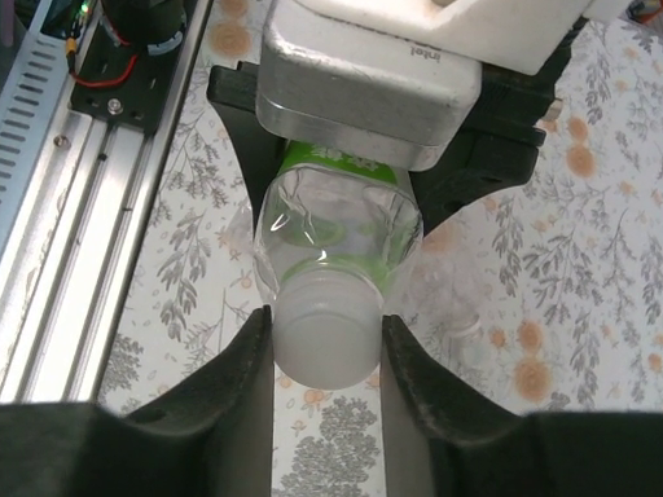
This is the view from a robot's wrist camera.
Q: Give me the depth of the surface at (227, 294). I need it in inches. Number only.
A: 17
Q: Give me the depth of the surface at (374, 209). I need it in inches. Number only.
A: 7
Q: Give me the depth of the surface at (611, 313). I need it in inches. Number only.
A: 21
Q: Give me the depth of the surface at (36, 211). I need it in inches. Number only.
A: 16
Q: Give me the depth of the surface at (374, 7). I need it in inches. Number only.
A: 4
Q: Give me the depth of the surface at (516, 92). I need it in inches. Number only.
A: 4
